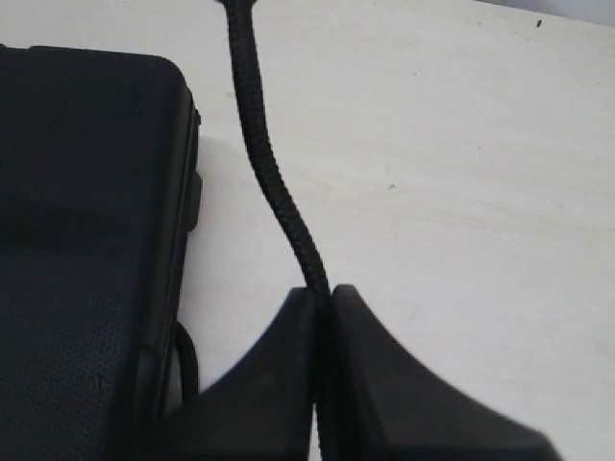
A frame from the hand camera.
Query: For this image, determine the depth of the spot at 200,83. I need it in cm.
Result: 27.9
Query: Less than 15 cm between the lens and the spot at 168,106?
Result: no
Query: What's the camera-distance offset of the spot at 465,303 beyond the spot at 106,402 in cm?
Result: 9.6
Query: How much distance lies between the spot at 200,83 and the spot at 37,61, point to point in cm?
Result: 9.8
